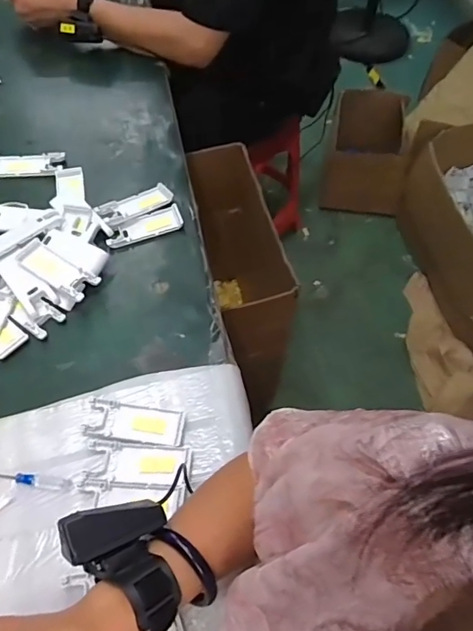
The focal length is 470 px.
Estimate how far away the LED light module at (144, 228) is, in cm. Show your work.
Opposite edges: (106, 243), (181, 214)
Real span ~ 11.0 cm
Span in the image = sqrt((181 - 106)**2 + (243 - 214)**2) = 80 px
Distance = focal length * real span / span in the image = 470 * 11.0 / 80 = 64.6 cm
